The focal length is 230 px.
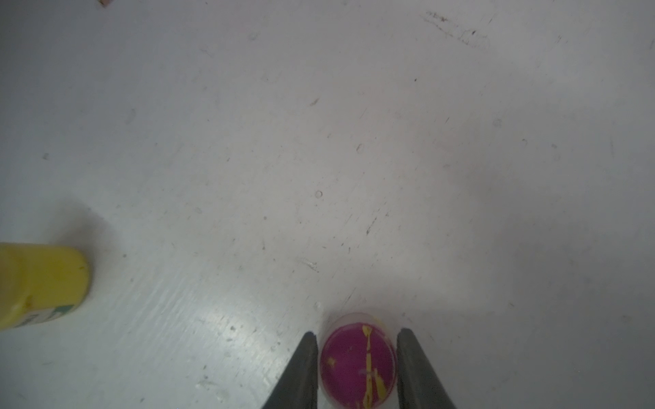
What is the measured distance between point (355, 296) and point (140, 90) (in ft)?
0.51

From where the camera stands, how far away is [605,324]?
10.3cm

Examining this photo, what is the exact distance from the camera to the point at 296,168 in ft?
0.39

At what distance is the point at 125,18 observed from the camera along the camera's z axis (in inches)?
5.29

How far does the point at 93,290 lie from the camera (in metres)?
0.11

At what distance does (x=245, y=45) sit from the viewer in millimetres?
131

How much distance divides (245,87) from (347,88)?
2.25 inches

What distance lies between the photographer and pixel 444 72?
129 millimetres

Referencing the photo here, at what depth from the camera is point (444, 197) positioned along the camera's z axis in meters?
0.12

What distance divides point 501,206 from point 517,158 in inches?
1.04

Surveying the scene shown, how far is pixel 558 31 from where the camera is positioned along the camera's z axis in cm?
13.3

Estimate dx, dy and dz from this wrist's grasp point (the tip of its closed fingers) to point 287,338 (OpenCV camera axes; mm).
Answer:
(-31, 2, 8)

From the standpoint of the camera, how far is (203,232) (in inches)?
4.39

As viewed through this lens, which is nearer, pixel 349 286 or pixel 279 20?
pixel 349 286

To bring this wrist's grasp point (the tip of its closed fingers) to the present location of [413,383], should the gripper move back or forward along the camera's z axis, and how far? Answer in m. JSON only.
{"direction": "back", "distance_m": 0.028}

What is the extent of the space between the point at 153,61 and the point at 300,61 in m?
0.08

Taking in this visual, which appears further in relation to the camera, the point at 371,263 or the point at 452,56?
the point at 452,56

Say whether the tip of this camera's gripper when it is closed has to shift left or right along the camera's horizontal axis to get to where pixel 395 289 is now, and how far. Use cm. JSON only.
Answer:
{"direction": "right", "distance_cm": 1.9}

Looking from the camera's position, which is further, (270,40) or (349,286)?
(270,40)

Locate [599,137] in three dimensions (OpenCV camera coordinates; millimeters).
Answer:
(135, -38, 120)

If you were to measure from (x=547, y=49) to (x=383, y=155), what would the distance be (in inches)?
4.44

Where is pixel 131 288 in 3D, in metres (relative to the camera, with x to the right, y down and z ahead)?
(-0.100, 0.033, 0.107)

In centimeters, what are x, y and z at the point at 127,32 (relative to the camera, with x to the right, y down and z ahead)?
(-12.6, -9.8, 13.3)

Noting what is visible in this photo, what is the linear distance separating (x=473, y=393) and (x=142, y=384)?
0.14 metres

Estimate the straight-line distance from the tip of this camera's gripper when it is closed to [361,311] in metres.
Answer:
0.01
